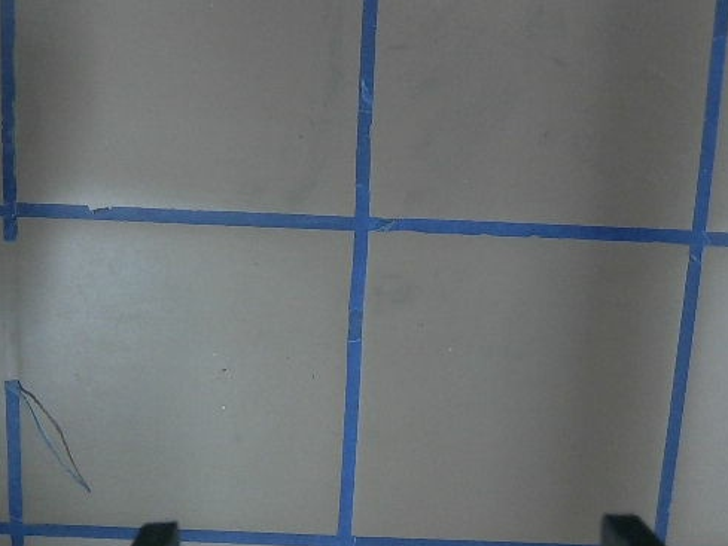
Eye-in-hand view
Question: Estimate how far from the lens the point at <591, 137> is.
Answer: 19 in

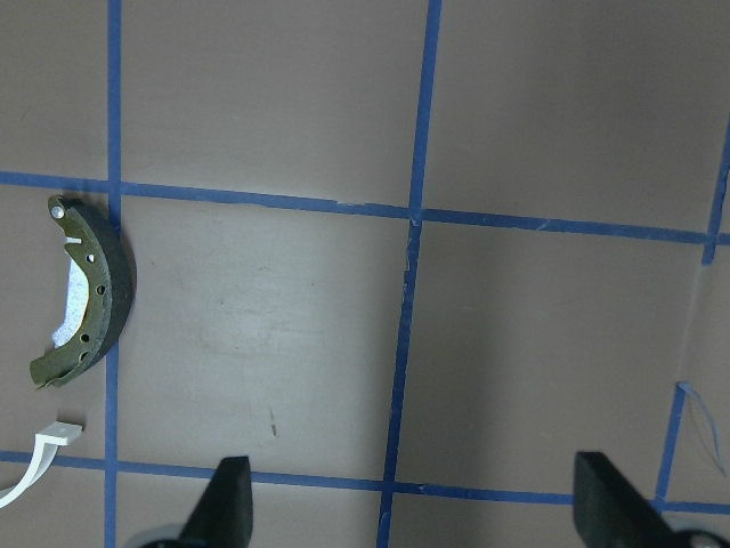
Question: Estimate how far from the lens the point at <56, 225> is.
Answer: 17 in

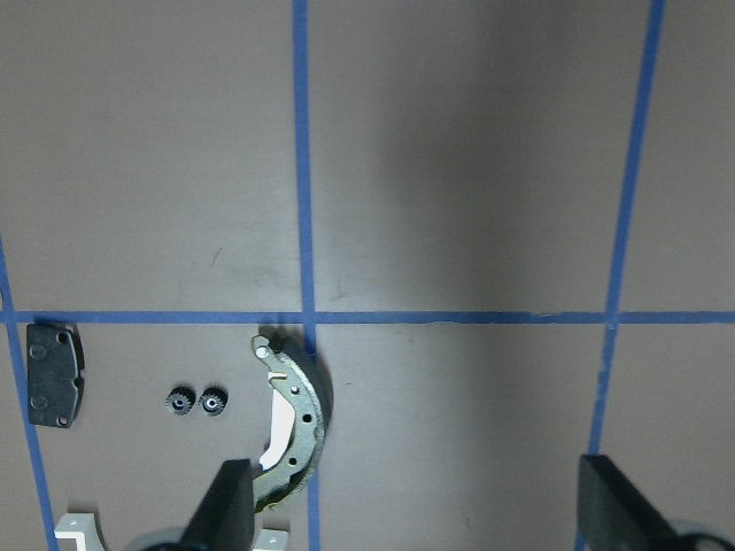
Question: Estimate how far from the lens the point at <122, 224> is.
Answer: 16 in

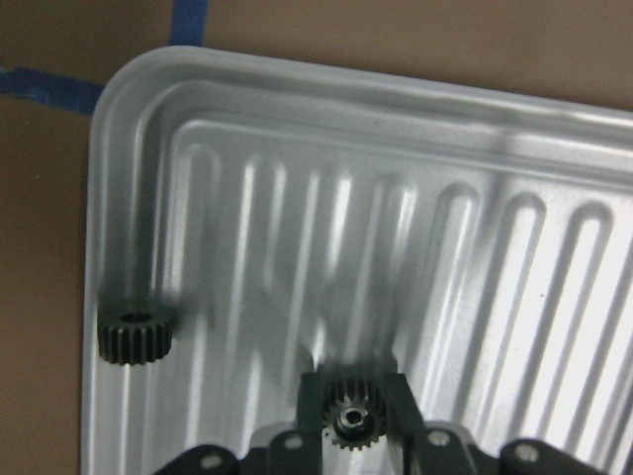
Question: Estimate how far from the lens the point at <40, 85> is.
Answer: 6 in

